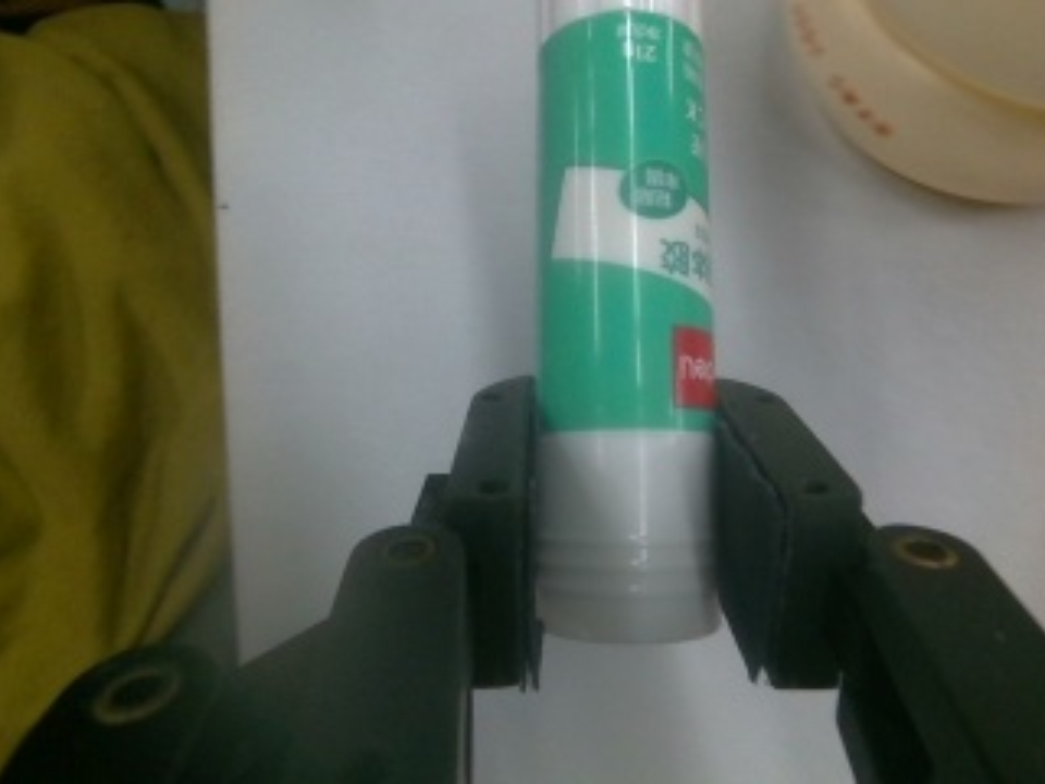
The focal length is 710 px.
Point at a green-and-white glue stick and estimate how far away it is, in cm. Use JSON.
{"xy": [628, 393], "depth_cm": 7.6}
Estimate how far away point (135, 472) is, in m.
0.24
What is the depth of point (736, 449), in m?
0.07
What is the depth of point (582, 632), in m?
0.07
